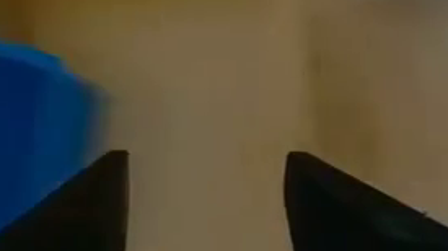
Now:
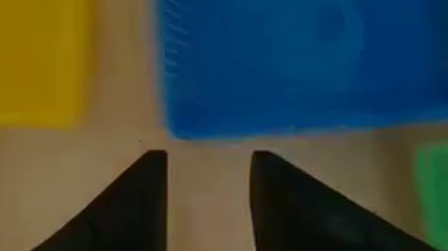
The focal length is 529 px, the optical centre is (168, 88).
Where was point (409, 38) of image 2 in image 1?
out of view
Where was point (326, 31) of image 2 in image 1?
out of view
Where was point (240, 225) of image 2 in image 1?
out of view
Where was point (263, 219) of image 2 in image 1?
on the gripper
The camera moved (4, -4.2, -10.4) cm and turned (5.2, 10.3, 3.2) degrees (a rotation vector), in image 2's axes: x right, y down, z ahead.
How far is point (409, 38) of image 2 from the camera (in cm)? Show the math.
In image 1: out of view, so can't triangulate
Depth: about 27.5 cm
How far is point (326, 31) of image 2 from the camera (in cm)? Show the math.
In image 1: out of view, so can't triangulate
Depth: about 28.2 cm
